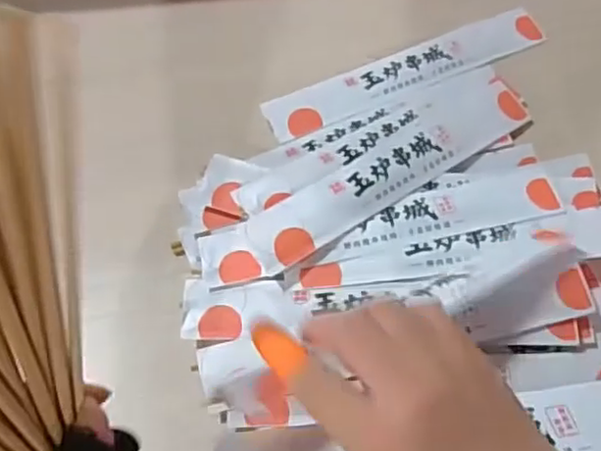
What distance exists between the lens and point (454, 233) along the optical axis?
19.48 inches

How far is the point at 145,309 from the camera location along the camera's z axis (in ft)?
1.66

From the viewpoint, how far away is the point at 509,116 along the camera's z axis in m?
0.56

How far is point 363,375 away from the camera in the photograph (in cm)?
28.3

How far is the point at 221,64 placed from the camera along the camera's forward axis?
0.59 metres

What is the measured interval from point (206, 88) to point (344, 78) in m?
0.12

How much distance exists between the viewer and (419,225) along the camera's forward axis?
0.50 m

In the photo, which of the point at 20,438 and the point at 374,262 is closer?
the point at 20,438

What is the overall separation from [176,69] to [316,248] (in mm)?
224

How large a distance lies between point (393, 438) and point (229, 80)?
39.8cm

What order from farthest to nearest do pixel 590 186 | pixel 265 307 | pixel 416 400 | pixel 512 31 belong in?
pixel 512 31, pixel 590 186, pixel 265 307, pixel 416 400

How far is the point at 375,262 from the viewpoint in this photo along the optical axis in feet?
1.58

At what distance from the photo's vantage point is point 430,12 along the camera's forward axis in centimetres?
68.4

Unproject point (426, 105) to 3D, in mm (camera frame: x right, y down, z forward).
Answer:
(110, -104, 566)

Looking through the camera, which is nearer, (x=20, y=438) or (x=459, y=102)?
(x=20, y=438)

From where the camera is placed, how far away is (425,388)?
0.895 ft

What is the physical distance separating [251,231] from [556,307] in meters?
0.22

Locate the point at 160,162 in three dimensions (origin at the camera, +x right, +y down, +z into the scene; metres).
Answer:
(-0.116, -0.053, 0.548)

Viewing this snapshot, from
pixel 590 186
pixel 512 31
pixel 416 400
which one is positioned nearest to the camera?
pixel 416 400

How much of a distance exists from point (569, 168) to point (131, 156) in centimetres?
36.2

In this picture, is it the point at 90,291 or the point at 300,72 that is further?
the point at 300,72

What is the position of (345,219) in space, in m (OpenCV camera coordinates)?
(0.034, -0.005, 0.491)

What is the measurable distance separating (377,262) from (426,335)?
0.634 feet
